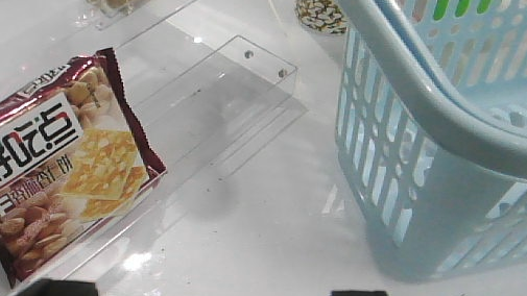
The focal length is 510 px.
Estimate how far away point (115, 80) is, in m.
0.372
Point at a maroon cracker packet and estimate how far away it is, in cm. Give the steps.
Position in the image: (55, 162)
Opposite edges: (8, 97), (93, 226)
Span in pixels = √((93 - 8)² + (226 - 97)²) = 154 px
True span ≈ 11.2 cm
Depth = focal length · true span / span in pixels = 510 · 11.2 / 154 = 37.1 cm
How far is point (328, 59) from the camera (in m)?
0.547
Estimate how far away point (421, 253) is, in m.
0.355
